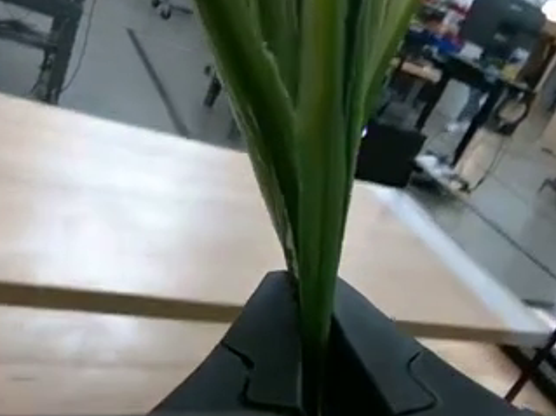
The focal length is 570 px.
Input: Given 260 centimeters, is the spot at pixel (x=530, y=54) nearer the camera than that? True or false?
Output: False.
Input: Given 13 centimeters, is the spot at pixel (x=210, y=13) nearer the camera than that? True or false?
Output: True.
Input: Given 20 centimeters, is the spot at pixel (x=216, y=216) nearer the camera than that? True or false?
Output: False.
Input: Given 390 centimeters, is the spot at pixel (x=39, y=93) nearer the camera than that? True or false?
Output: True.
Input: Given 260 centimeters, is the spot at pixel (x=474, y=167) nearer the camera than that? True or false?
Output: False.
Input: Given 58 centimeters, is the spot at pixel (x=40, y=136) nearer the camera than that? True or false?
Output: True.
